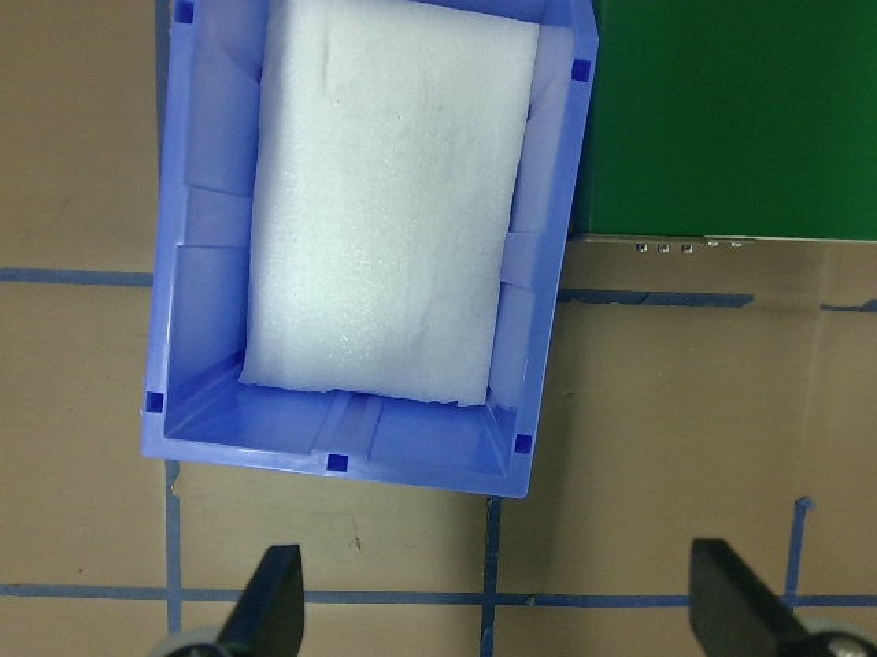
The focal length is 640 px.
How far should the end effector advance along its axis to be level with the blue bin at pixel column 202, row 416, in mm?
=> 197
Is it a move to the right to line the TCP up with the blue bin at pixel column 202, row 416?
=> no
